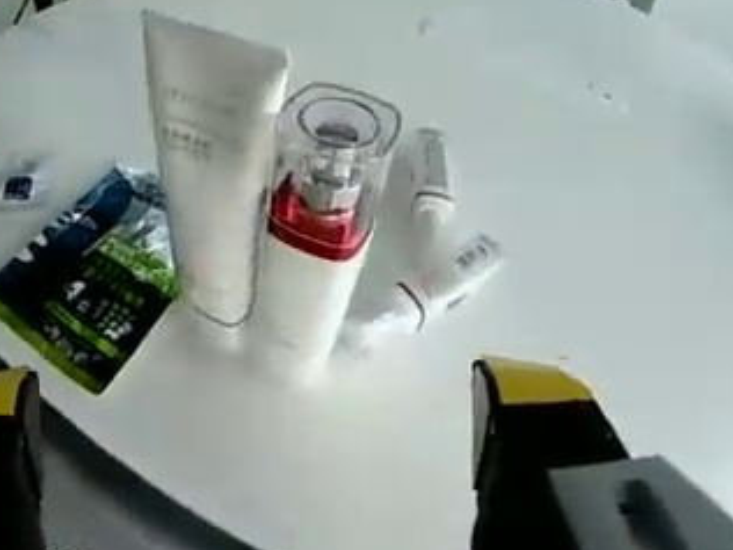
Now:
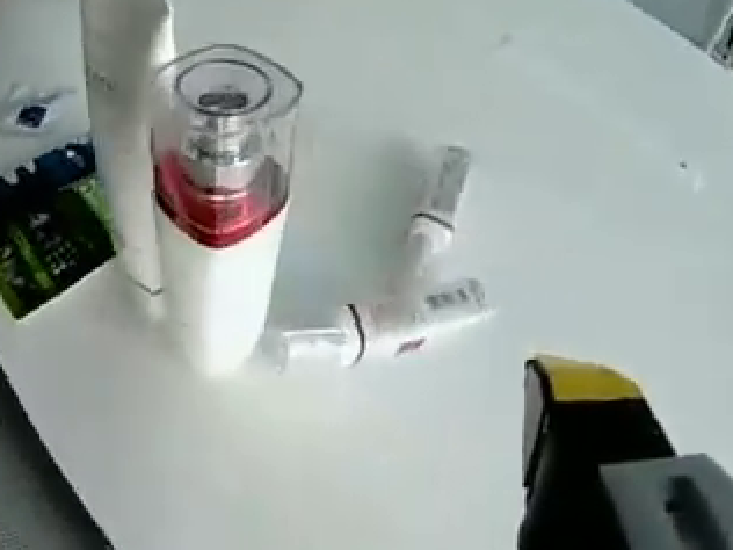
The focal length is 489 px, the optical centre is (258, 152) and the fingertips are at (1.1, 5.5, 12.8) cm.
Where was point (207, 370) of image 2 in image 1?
[304, 375]
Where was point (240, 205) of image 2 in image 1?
[355, 220]
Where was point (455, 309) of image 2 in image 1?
[479, 264]
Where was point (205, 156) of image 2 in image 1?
[321, 182]
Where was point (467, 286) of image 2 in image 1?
[482, 242]
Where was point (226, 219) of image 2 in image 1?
[351, 233]
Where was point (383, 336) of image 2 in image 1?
[434, 300]
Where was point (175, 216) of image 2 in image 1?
[298, 242]
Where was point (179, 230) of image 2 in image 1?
[300, 253]
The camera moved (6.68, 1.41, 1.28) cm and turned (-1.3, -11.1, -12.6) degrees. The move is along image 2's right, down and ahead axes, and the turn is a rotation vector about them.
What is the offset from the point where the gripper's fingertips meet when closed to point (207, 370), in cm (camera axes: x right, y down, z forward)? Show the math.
Match in image 1: (304, 375)
Lens distortion: large, but it mostly cancels out here
With the camera's turn undone = (304, 375) rotated by (1.3, 11.1, 12.6) degrees = (350, 383)
Disparity in x = 350 - 207 = 143 px
Pixels from centre = 350 - 258 = 92 px
Depth = (focal length * move right - pixels from centre * move ahead) / disparity = (489 * 6.68 - 92 * 1.28) / 143 = (3266.52 - 117.76) / 143 = 3148.76 / 143 = 22.0 cm
Right of the camera ~ -2.5 cm
Down from the camera ~ 10.6 cm
Offset = (right, down, depth) - fingertips = (-2.5, 10.6, 22.0) - (1.1, 5.5, 12.8) = (-3.6, 5.1, 9.2) cm
Would the fingertips close on that exact spot? no
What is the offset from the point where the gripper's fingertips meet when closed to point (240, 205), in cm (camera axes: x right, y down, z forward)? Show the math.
Match in image 1: (355, 220)
Lens distortion: small
With the camera's turn undone = (355, 220) rotated by (1.3, 11.1, 12.6) degrees = (440, 244)
Disparity in x = 440 - 240 = 200 px
Pixels from centre = 440 - 258 = 182 px
Depth = (focal length * move right - pixels from centre * move ahead) / disparity = (489 * 6.68 - 182 * 1.28) / 200 = (3266.52 - 232.96) / 200 = 3033.56 / 200 = 15.2 cm
Right of the camera = (x - centre x) * depth / focal length = (240 - 258) * 15.2 / 489 = -0.6 cm
Down from the camera = (y - centre y) * depth / focal length = (205 - 152) * 15.2 / 489 = 1.6 cm
Offset = (right, down, depth) - fingertips = (-0.6, 1.6, 15.2) - (1.1, 5.5, 12.8) = (-1.7, -3.9, 2.4) cm
Would the fingertips close on that exact spot? no
